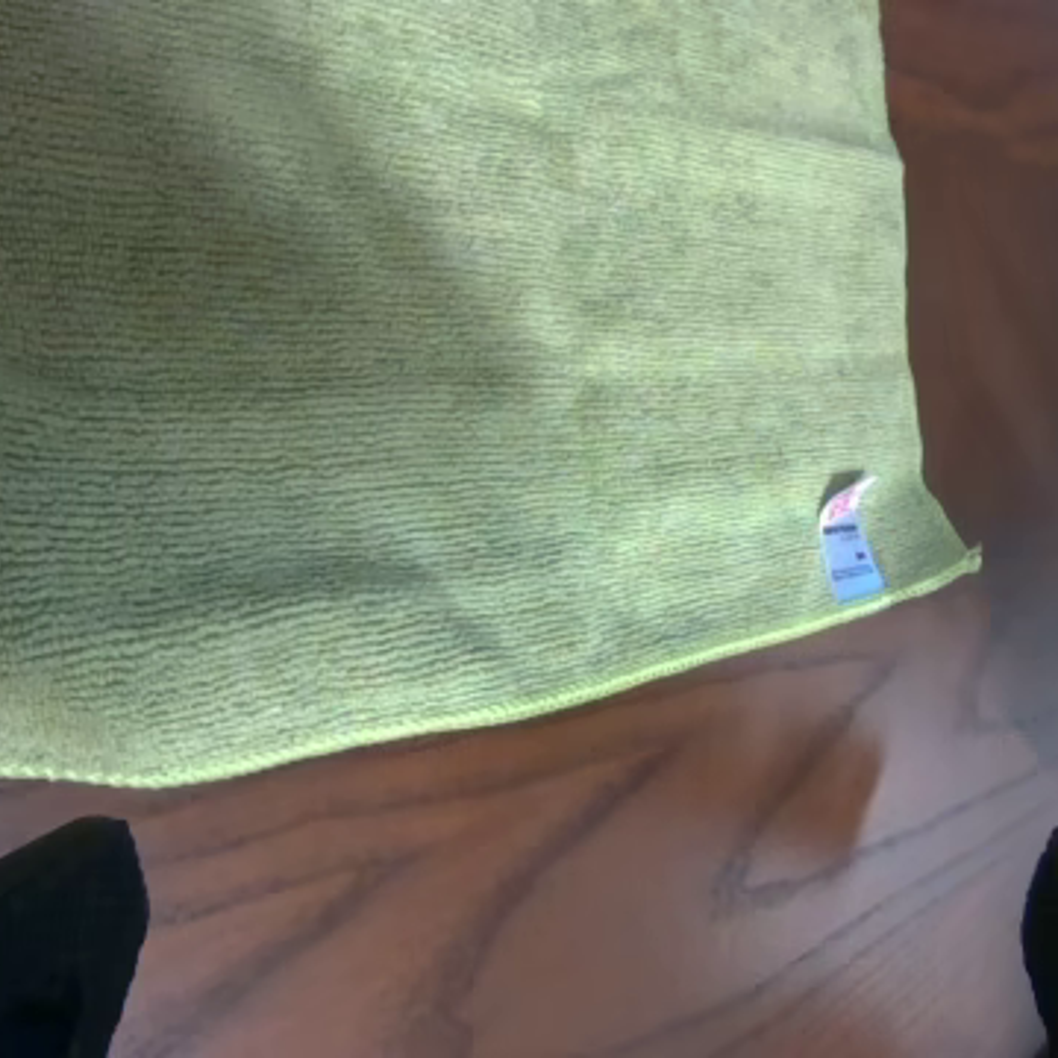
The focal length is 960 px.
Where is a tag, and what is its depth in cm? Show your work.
Pixel: (856, 583)
Opposite edges: (845, 488), (858, 602)
Size in pixels = √((858 − 845)² + (602 − 488)²) = 115 px
True size ≈ 3.5 cm
Depth = focal length × true size / size in pixels = 960 × 3.5 / 115 = 29.2 cm
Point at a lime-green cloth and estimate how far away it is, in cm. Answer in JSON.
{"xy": [315, 336], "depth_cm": 17.9}
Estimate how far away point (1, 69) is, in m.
0.15
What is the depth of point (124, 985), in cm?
9.4
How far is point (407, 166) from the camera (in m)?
0.19
